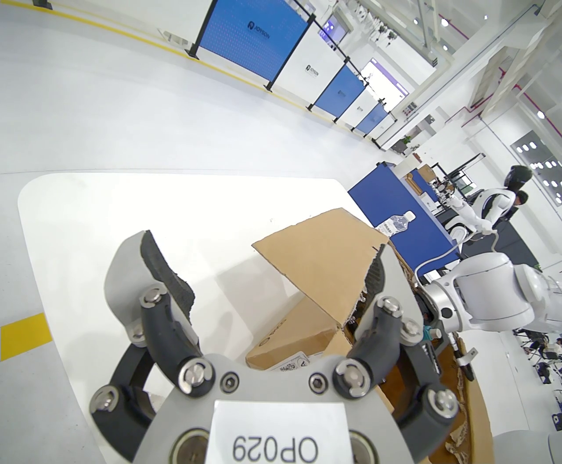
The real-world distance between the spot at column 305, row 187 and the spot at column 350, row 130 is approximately 6.19 m.
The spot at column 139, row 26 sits 1.85 m from the camera.
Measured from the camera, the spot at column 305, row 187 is 0.70 m away.
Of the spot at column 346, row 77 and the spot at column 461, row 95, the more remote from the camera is the spot at column 461, row 95.
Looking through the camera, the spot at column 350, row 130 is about 5.81 m away.
